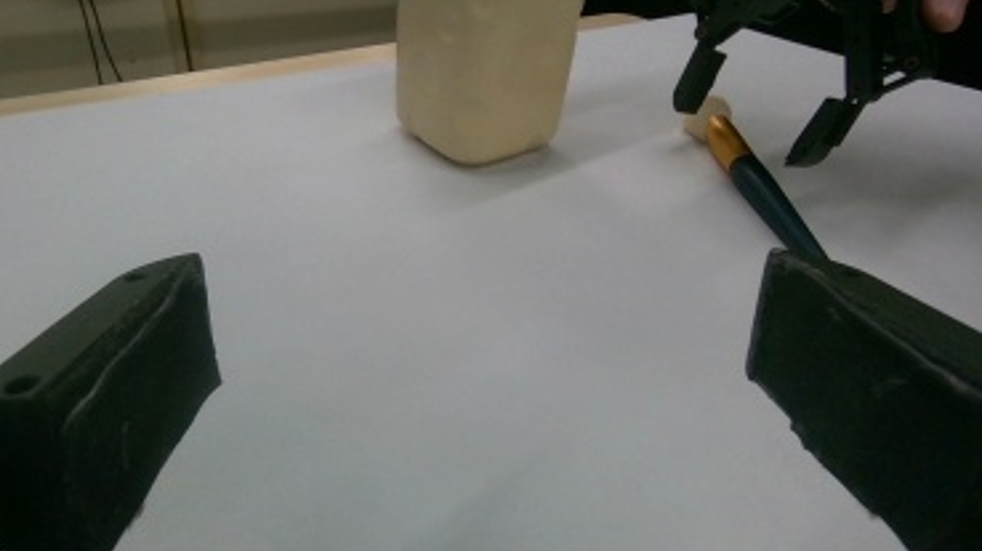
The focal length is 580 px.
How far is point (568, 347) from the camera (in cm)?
21.8
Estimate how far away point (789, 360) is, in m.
0.084
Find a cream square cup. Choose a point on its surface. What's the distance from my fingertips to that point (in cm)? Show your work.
Where the fingertips would meet: at (473, 275), depth ≈ 11.4 cm
Cream square cup: at (488, 17), depth ≈ 27.7 cm
Forward = object depth - fingertip depth = 27.7 - 11.4 = 16.3 cm
Right of the fingertips ≈ 2.1 cm
Down from the fingertips ≈ -11.3 cm
Straight-line distance = sqrt(forward^2 + right^2 + down^2) = sqrt(16.3^2 + 2.1^2 + (-11.3)^2) = 19.9 cm
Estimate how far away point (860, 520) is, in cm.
16.7
